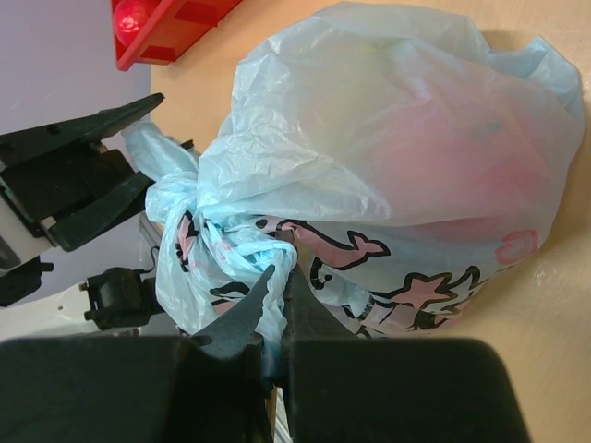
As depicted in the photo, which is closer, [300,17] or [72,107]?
[300,17]

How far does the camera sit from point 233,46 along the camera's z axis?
42.4 cm

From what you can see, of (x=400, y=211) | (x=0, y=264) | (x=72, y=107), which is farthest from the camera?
(x=72, y=107)

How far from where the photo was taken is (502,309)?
20.9 centimetres

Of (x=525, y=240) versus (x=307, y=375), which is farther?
(x=525, y=240)

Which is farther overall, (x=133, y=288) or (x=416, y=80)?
(x=133, y=288)

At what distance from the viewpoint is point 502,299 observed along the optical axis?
0.683 feet

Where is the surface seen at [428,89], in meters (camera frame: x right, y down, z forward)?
(0.054, -0.055, 0.150)

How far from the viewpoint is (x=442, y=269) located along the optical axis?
17.1 centimetres

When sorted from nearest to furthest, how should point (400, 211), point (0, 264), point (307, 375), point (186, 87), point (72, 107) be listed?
point (307, 375), point (400, 211), point (0, 264), point (186, 87), point (72, 107)

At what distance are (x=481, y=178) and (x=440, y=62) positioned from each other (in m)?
0.053

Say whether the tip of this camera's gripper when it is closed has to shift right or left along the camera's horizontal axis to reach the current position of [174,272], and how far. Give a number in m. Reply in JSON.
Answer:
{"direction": "left", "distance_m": 0.057}

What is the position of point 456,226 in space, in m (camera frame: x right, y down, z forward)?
(0.070, 0.001, 0.159)

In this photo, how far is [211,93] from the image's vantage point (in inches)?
19.04

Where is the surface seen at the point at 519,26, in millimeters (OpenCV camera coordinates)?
(115, -102, 186)

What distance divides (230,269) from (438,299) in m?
0.105

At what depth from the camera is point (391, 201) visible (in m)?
0.141

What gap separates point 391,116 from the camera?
149 mm

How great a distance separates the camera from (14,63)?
0.605m

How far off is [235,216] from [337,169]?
5.3cm

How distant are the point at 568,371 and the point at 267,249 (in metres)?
0.168

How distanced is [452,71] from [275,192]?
9.2 cm

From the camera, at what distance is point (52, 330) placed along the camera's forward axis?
1.621ft

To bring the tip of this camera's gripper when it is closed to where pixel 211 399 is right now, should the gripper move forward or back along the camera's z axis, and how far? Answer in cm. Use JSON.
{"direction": "back", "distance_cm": 10.6}

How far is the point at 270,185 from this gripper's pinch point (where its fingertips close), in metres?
0.037

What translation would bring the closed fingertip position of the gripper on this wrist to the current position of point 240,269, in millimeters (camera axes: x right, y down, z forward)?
(-20, 1, 15)

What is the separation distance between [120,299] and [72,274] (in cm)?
36.4
